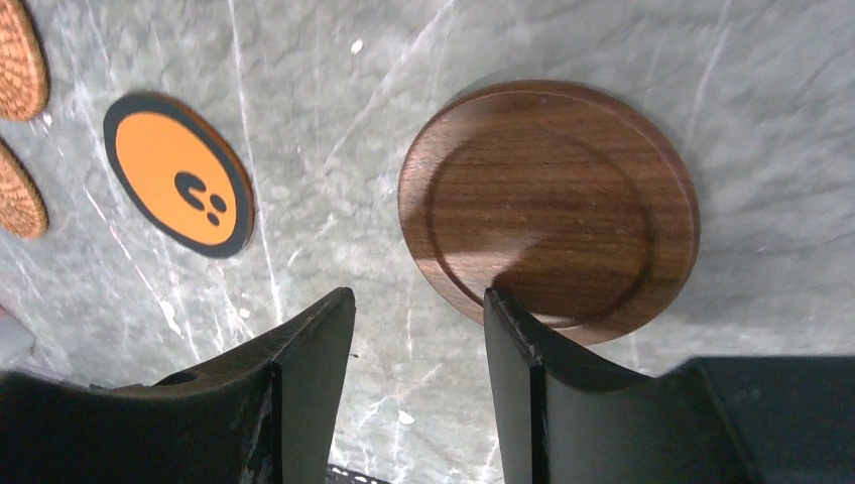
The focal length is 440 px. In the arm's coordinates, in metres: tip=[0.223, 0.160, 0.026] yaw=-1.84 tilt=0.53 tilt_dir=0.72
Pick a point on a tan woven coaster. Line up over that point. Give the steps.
Tan woven coaster: pixel (22, 61)
Where the gripper would land: (433, 275)
Offset right in the picture ≈ -0.206 m
Offset up in the picture ≈ 0.056 m
Picture right, in the arm's axes = (cos(yaw), sin(yaw)) = (cos(-1.84), sin(-1.84)) = (-0.266, -0.964)
Picture up, in the arm's axes = (-sin(yaw), cos(yaw)) = (0.964, -0.266)
Move = offset right · picture right + offset up · picture up = -0.206 · (-0.266, -0.964) + 0.056 · (0.964, -0.266) = (0.109, 0.184) m
New position = tip + move = (0.223, 0.160) + (0.109, 0.184) = (0.332, 0.344) m
Length of the move = √(0.109² + 0.184²) = 0.214 m
Lined up to begin with (within 0.02 m)? 0.214 ≥ 0.02, so no
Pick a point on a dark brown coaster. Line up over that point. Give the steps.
Dark brown coaster: pixel (547, 202)
Where the gripper would land: (433, 275)
Offset right in the picture ≈ 0.036 m
Offset up in the picture ≈ 0.038 m
Picture right, in the arm's axes = (cos(yaw), sin(yaw)) = (cos(-1.84), sin(-1.84)) = (-0.266, -0.964)
Picture up, in the arm's axes = (-sin(yaw), cos(yaw)) = (0.964, -0.266)
Move = offset right · picture right + offset up · picture up = 0.036 · (-0.266, -0.964) + 0.038 · (0.964, -0.266) = (0.027, -0.045) m
New position = tip + move = (0.223, 0.160) + (0.027, -0.045) = (0.250, 0.115) m
Length of the move = √(0.027² + (-0.045)²) = 0.052 m
Lined up to begin with (within 0.02 m)? 0.052 ≥ 0.02, so no
